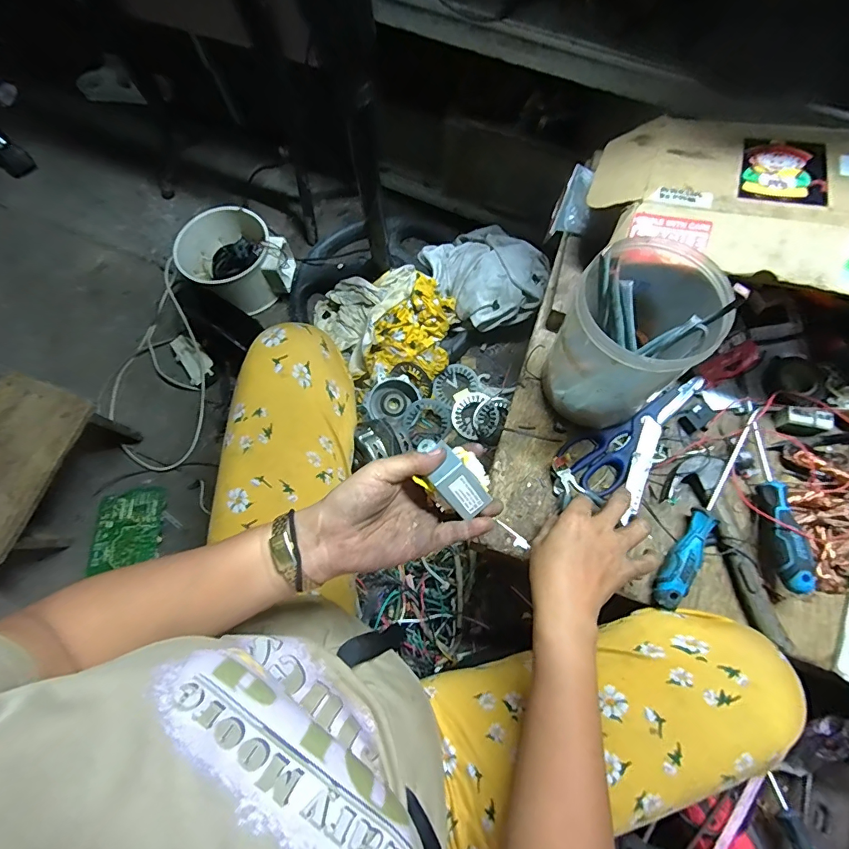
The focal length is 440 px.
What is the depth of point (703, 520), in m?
0.48
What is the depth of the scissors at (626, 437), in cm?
54.0
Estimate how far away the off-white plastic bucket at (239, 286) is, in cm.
96.9
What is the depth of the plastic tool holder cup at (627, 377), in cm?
47.9
